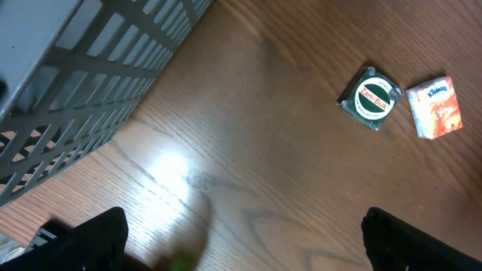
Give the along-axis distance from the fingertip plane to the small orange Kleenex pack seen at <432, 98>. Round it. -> 24 cm
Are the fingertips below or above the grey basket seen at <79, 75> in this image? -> below
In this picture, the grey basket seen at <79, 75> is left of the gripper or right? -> left
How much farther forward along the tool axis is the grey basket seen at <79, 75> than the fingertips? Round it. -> 7 cm
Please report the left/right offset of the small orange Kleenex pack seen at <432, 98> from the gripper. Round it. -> 25 cm right
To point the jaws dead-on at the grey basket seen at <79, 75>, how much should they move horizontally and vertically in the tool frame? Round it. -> 9 cm left, 4 cm up
